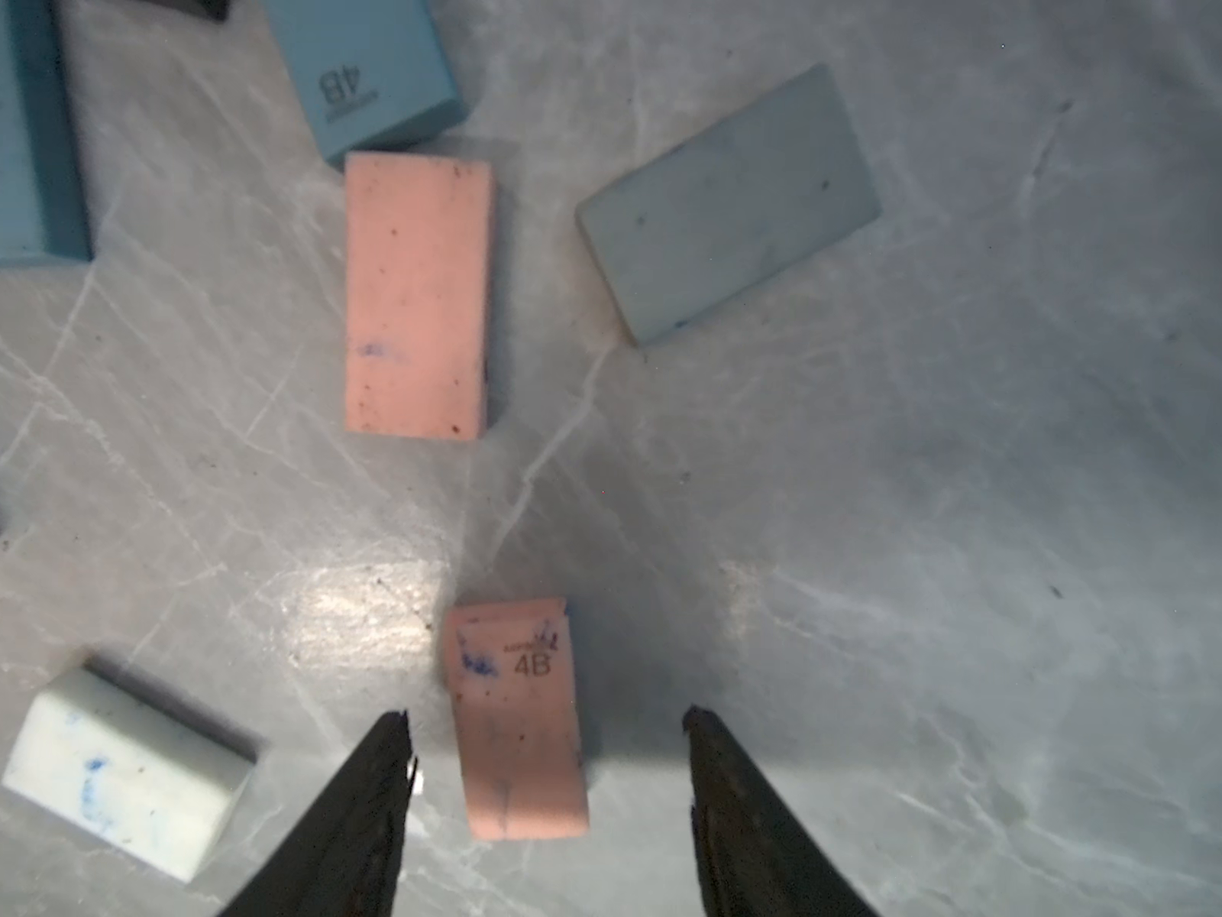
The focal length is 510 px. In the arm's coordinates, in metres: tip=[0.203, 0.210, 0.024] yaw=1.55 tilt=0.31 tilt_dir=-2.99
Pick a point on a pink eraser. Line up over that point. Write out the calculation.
Pink eraser: at (522, 739)
Where the gripper would land: (554, 719)
Gap right in the image ≈ -0.006 m
Gap up in the image ≈ -0.004 m
Image right, in the arm's axes = (cos(yaw), sin(yaw)) = (cos(1.55), sin(1.55)) = (0.021, 1.000)
Image up, in the arm's axes = (-sin(yaw), cos(yaw)) = (-1.000, 0.021)
Move = gap right × image right + gap up × image up = -0.006 × (0.021, 1.000) + (-0.004) × (-1.000, 0.021) = (0.004, -0.006) m
New position = tip + move = (0.203, 0.210) + (0.004, -0.006) = (0.207, 0.204) m
Length of the move = √(0.004² + (-0.006)²) = 0.007 m
Lined up before the move (within 0.02 m)? 0.007 < 0.02, so yes
